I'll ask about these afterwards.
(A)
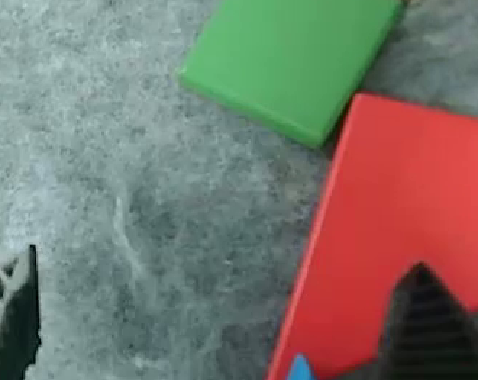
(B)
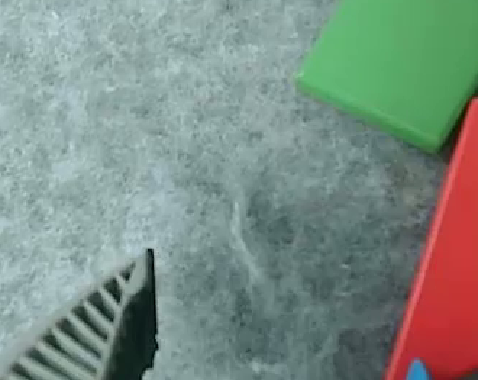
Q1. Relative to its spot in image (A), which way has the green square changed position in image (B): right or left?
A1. right

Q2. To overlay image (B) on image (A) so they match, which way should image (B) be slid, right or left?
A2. left

